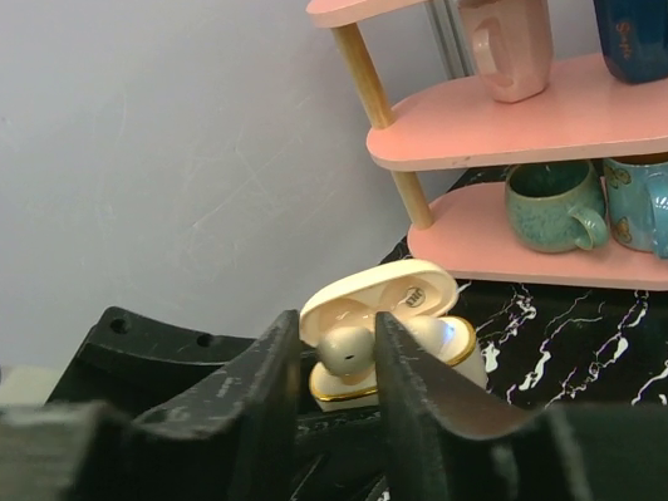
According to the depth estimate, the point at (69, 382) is 17 cm from the camera.
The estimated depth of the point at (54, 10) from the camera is 46 cm.
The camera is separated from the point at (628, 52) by 43 cm.
